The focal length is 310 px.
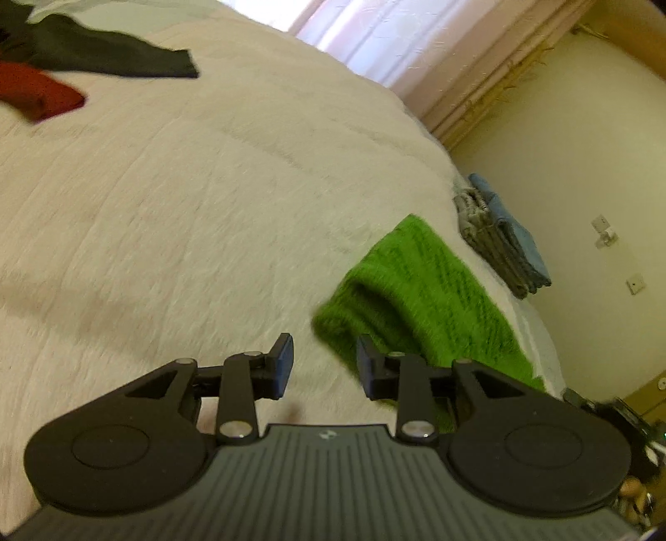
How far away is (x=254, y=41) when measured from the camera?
0.683 metres

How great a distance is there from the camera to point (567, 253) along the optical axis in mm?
1334

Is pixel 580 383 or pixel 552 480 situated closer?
pixel 552 480

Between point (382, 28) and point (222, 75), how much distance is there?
1443 mm

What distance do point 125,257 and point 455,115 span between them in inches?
80.74

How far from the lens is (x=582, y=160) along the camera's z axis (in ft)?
4.187

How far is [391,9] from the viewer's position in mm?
1261

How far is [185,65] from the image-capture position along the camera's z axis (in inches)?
15.11

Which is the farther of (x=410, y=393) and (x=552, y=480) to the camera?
(x=410, y=393)

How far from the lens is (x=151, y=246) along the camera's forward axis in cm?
19.1

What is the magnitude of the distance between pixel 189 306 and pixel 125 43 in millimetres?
452

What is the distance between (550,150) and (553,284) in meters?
0.800

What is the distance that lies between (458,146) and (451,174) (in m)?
1.303

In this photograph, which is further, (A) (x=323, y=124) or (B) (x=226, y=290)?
(A) (x=323, y=124)

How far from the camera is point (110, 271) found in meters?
0.161

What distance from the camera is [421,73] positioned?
157.7cm

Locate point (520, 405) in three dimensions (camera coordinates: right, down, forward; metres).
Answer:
(0.048, 0.034, 0.062)

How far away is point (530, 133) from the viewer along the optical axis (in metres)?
1.529

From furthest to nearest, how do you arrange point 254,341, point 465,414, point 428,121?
point 428,121 > point 254,341 > point 465,414

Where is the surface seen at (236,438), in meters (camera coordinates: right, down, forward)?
(-0.020, 0.037, 0.059)

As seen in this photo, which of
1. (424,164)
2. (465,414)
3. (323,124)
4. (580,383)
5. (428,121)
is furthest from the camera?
(428,121)

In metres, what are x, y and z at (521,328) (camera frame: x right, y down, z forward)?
(0.422, 0.133, 0.586)

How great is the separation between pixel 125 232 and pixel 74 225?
4.0 cm
